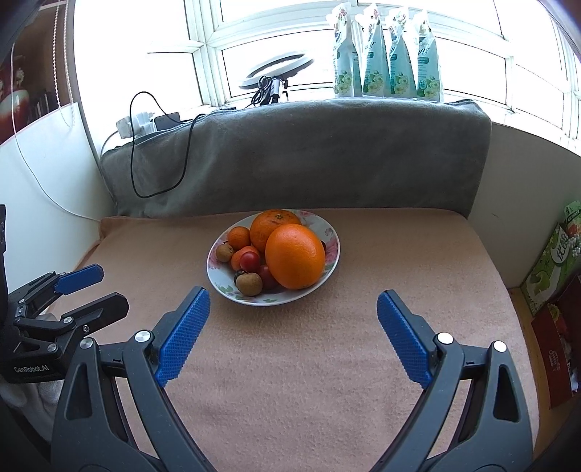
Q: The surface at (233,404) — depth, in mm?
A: 159 millimeters
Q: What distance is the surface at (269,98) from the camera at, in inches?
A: 12.6 inches
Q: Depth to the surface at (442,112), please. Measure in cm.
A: 23.4 centimeters
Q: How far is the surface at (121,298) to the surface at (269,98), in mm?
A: 340 millimeters
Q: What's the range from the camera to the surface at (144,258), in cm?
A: 36.5 centimeters
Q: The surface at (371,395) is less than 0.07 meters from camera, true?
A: no
